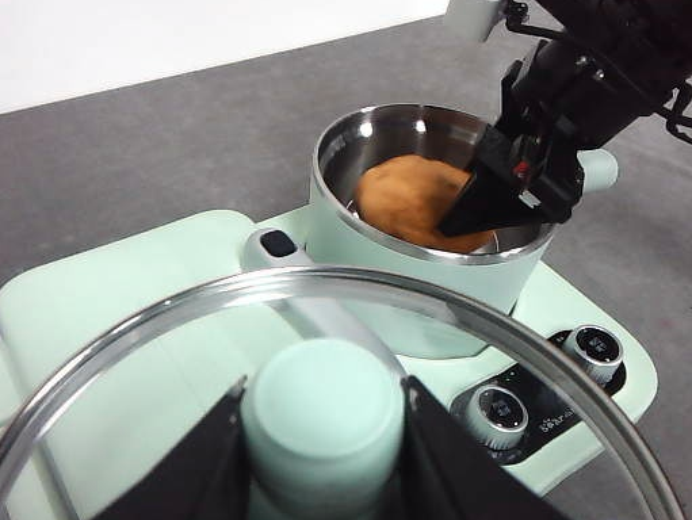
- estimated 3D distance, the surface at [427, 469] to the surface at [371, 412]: 2 cm.
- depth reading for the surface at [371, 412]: 11 cm.
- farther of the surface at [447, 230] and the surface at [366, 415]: The surface at [447, 230].
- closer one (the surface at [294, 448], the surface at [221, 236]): The surface at [294, 448].
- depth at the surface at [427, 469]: 9 cm.
